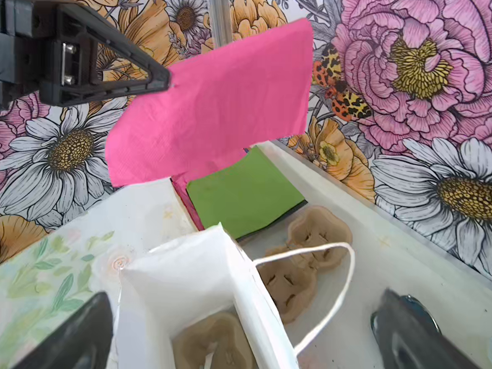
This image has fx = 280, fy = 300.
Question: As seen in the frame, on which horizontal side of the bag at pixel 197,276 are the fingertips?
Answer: right

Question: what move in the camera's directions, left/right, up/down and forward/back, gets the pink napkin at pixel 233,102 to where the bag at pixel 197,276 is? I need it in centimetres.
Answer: left: 5.1cm, down: 19.1cm, forward: 12.1cm

